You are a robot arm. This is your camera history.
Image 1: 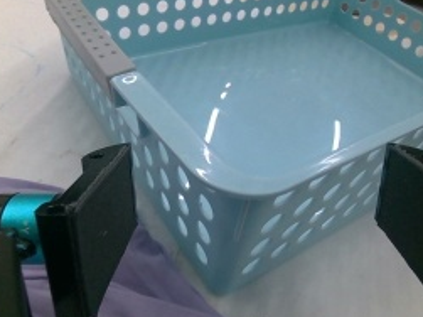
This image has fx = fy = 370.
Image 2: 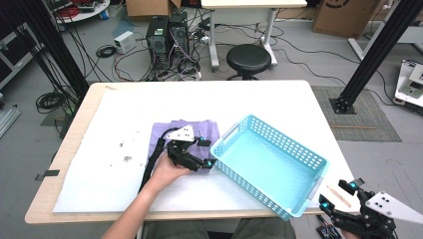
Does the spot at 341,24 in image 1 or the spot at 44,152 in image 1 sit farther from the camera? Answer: the spot at 341,24 in image 1
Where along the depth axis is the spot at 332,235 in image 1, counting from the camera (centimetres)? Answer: approx. 18.9cm
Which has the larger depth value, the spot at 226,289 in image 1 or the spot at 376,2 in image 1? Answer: the spot at 376,2 in image 1
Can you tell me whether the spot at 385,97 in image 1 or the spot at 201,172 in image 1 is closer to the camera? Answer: the spot at 201,172 in image 1
